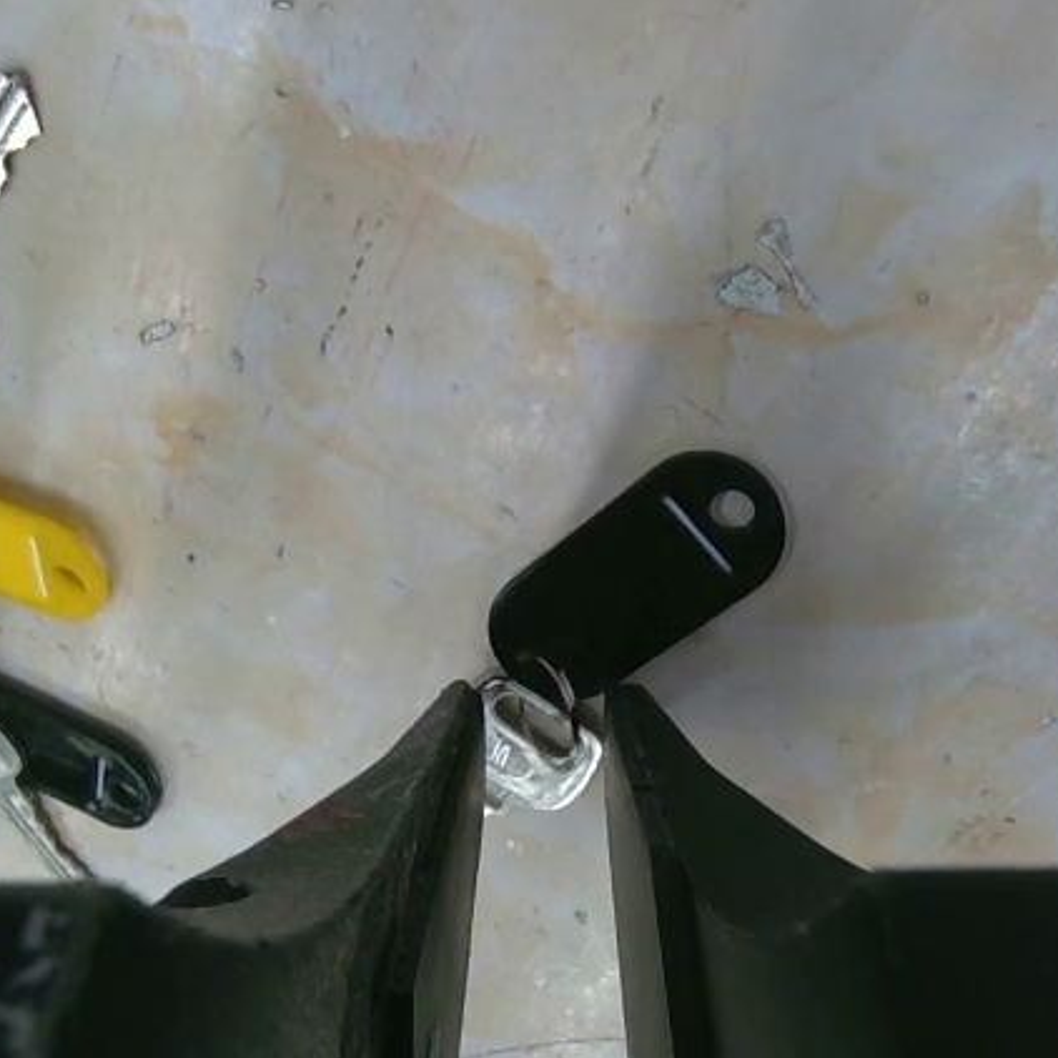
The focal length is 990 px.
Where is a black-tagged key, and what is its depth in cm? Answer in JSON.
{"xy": [688, 542], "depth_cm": 13.6}
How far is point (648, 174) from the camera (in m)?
0.12
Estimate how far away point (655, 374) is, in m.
0.13
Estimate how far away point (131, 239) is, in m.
0.14
